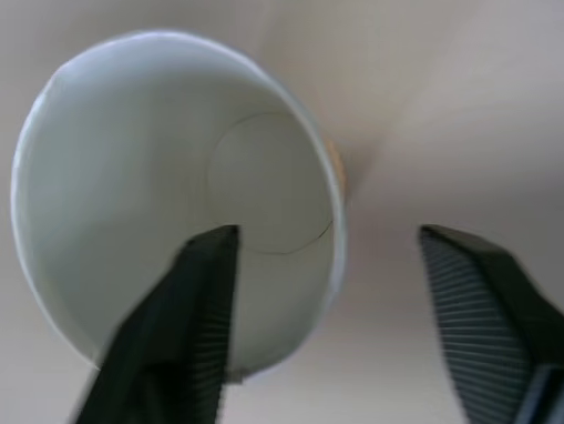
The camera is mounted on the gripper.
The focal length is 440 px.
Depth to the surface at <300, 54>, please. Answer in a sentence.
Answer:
In camera coordinates, the surface at <300, 54> has a depth of 16.4 cm.
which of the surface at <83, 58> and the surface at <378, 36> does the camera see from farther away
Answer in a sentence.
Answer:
Between the surface at <83, 58> and the surface at <378, 36>, the more distant from the lens is the surface at <378, 36>.
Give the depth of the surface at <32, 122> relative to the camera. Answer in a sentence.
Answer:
The range from the camera to the surface at <32, 122> is 9.8 cm.
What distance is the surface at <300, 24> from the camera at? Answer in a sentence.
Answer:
The camera's distance to the surface at <300, 24> comes out to 16.2 cm.
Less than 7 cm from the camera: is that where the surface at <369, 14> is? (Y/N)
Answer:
N.
